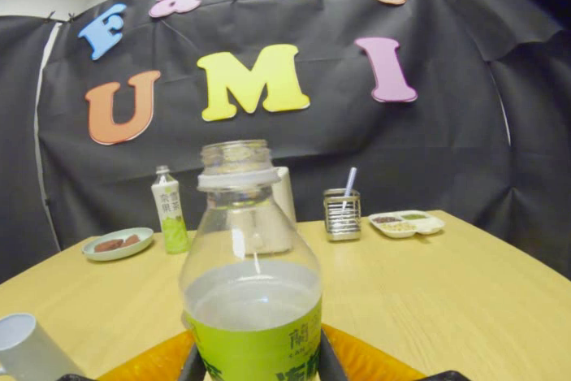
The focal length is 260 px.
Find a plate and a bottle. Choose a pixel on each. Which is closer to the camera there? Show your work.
Plate: pixel (123, 233), depth ~ 72.0 cm
Bottle: pixel (250, 274), depth ~ 9.8 cm
Compare the depths: 9.8 < 72.0
Answer: bottle
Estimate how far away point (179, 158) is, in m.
0.760
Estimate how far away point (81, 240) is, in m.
0.859
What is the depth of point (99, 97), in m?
0.720
